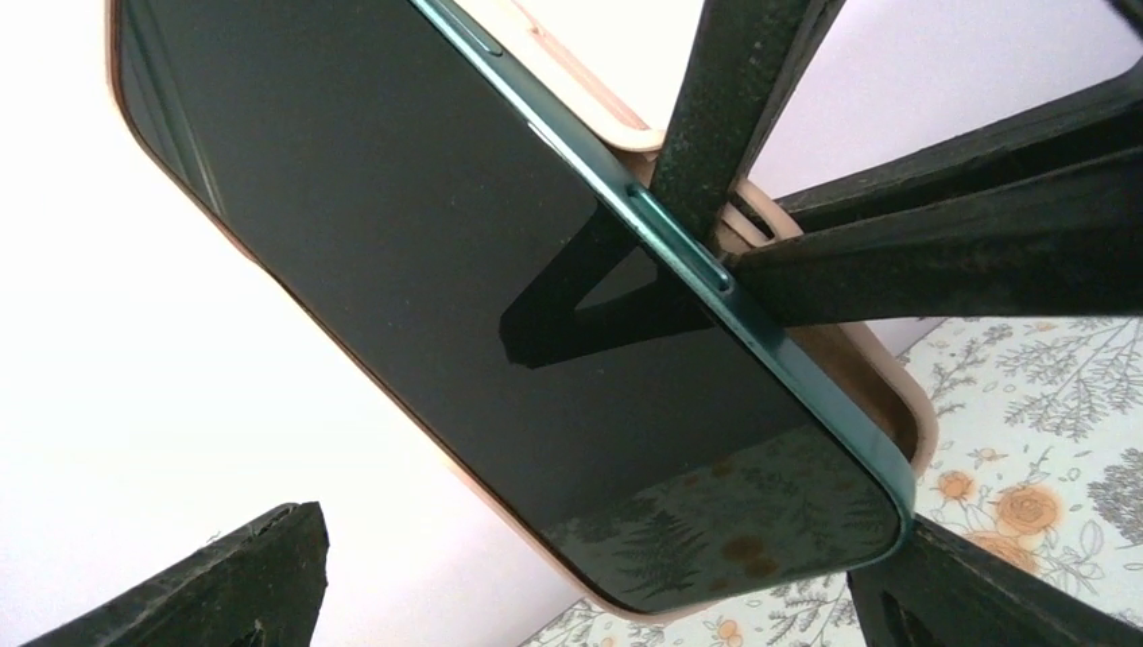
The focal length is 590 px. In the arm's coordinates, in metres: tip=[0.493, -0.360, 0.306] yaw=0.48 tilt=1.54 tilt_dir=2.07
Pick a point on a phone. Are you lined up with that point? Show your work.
Phone: pixel (371, 147)
Going straight down, the gripper lands at: (659, 618)
Error right in the image: about 0.005 m, ignoring height (the point only appears left of the landing spot because of the viewpoint)
Error up in the image: about 0.018 m
Image right, in the arm's axes = (cos(yaw), sin(yaw)) = (cos(0.48), sin(0.48)) = (0.887, 0.462)
Image up, in the arm's axes = (-sin(yaw), cos(yaw)) = (-0.462, 0.887)
Move = error right * image right + error up * image up = 0.005 * (0.887, 0.462) + 0.018 * (-0.462, 0.887) = (-0.004, 0.018) m
Target = tip + move = (0.493, -0.360) + (-0.004, 0.018) = (0.489, -0.342) m
Length of the move = sqrt((-0.004)^2 + 0.018^2) = 0.018 m
Lined up (within 0.02 m)? 0.018 < 0.02, so yes
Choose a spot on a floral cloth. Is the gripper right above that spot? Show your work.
Floral cloth: pixel (1030, 485)
Going straight down, the gripper lands at: (659, 618)
Error right in the image: about 0.131 m
Error up in the image: about 0.190 m
Image right, in the arm's axes = (cos(yaw), sin(yaw)) = (cos(0.48), sin(0.48)) = (0.887, 0.462)
Image up, in the arm's axes = (-sin(yaw), cos(yaw)) = (-0.462, 0.887)
Move = error right * image right + error up * image up = 0.131 * (0.887, 0.462) + 0.190 * (-0.462, 0.887) = (0.028, 0.229) m
Target = tip + move = (0.493, -0.360) + (0.028, 0.229) = (0.521, -0.131) m
Length of the move = sqrt(0.028^2 + 0.229^2) = 0.231 m
Lined up (within 0.02 m)? 0.231 >= 0.02, so no
